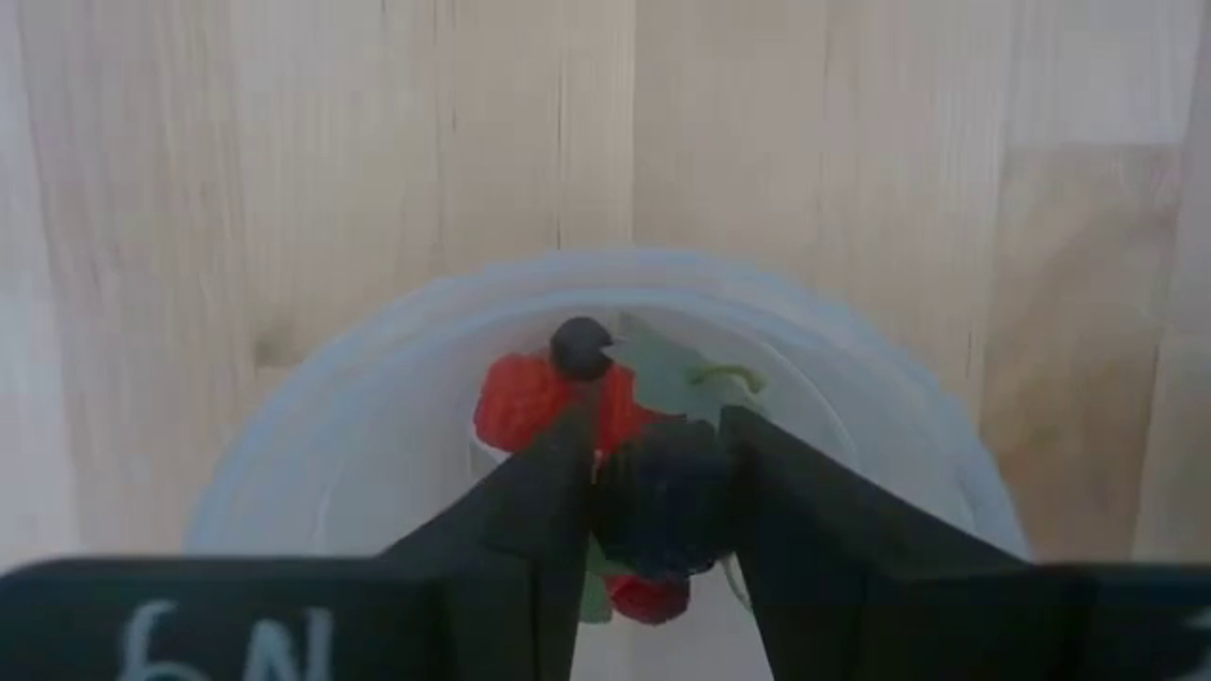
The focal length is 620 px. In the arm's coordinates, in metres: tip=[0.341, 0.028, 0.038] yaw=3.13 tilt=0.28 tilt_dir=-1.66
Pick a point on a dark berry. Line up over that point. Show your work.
Dark berry: at (663, 506)
Going straight down, the gripper lands at: (665, 443)
Gap right in the picture: about -0.003 m
Gap up in the picture: about -0.003 m
Picture right, in the arm's axes = (cos(yaw), sin(yaw)) = (cos(3.13), sin(3.13)) = (-1.000, 0.012)
Picture up, in the arm's axes = (-sin(yaw), cos(yaw)) = (-0.012, -1.000)
Move = gap right * picture right + gap up * picture up = -0.003 * (-1.000, 0.012) + (-0.003) * (-0.012, -1.000) = (0.003, 0.003) m
Goal = tip + move = (0.341, 0.028) + (0.003, 0.003) = (0.344, 0.031) m
Length of the move = sqrt(0.003^2 + 0.003^2) = 0.004 m
Lined up before moving (within 0.02 m)? 0.004 < 0.02, so yes
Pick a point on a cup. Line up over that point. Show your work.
Cup: at (343, 445)
Going straight down, the gripper lands at: (665, 443)
Gap right in the picture: about -0.076 m
Gap up in the picture: about -0.012 m
Picture right, in the arm's axes = (cos(yaw), sin(yaw)) = (cos(3.13), sin(3.13)) = (-1.000, 0.012)
Picture up, in the arm's axes = (-sin(yaw), cos(yaw)) = (-0.012, -1.000)
Move = gap right * picture right + gap up * picture up = -0.076 * (-1.000, 0.012) + (-0.012) * (-0.012, -1.000) = (0.076, 0.011) m
Goal = tip + move = (0.341, 0.028) + (0.076, 0.011) = (0.417, 0.039) m
Length of the move = sqrt(0.076^2 + 0.011^2) = 0.077 m
Lined up before moving (within 0.02 m)? 0.077 >= 0.02, so no
